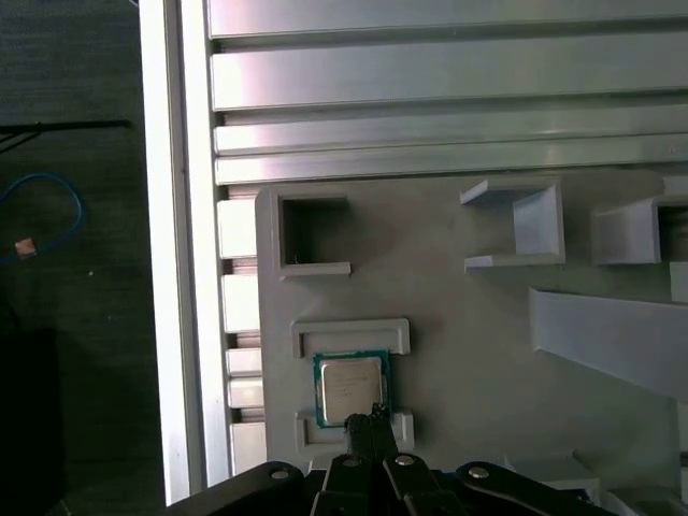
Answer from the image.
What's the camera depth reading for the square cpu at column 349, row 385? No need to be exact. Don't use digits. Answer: Eight inches
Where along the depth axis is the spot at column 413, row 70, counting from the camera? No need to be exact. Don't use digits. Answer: Nine inches
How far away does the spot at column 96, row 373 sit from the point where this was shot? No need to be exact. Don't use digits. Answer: Forty-three inches
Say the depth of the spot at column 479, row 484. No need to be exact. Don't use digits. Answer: Four inches
